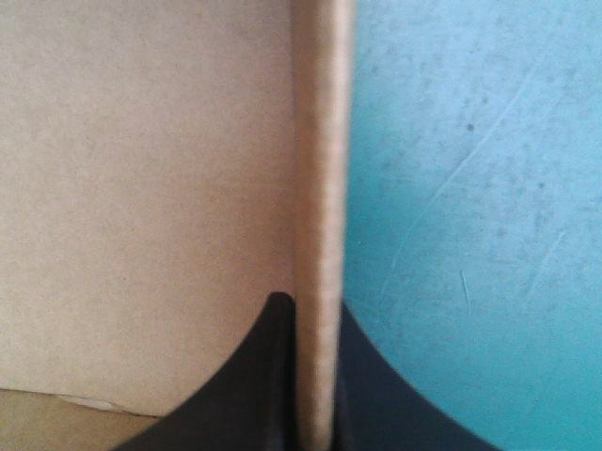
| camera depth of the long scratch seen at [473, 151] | 15.6 centimeters. |
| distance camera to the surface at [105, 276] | 16.9 centimeters. |
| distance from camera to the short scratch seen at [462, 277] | 16.7 centimeters. |
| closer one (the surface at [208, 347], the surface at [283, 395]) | The surface at [283, 395]. |
